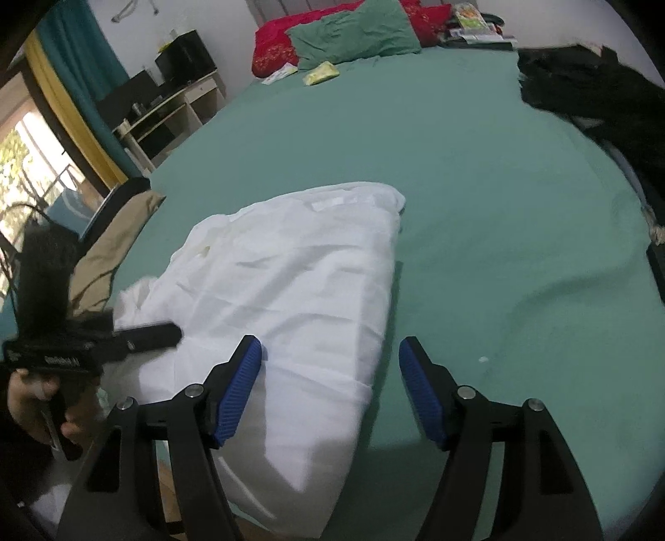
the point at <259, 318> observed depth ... 138 mm
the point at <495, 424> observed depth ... 60 mm
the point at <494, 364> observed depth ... 116 mm
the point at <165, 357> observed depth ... 145 mm
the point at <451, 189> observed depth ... 201 mm
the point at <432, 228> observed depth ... 185 mm
